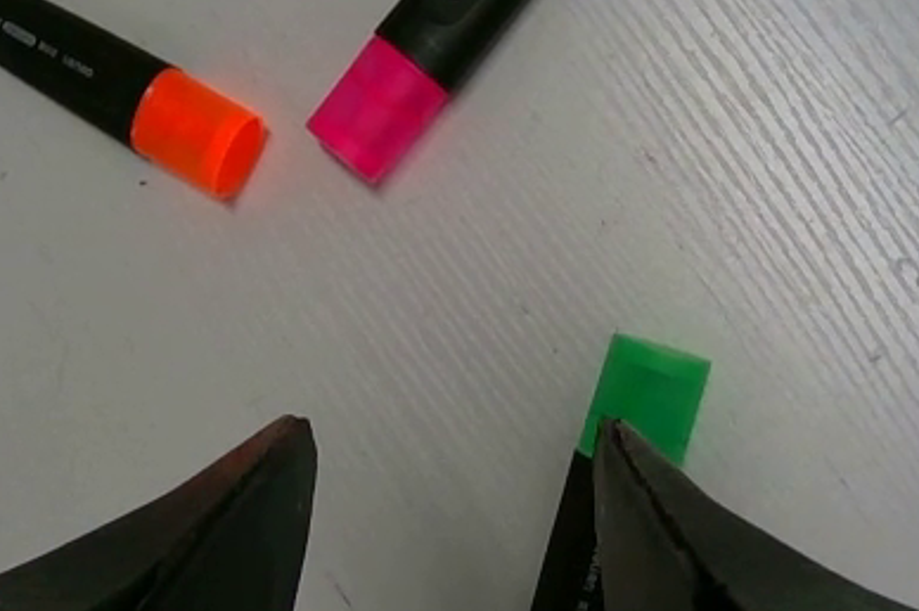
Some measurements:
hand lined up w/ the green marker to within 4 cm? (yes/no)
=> No.
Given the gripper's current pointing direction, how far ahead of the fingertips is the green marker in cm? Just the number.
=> 5.7
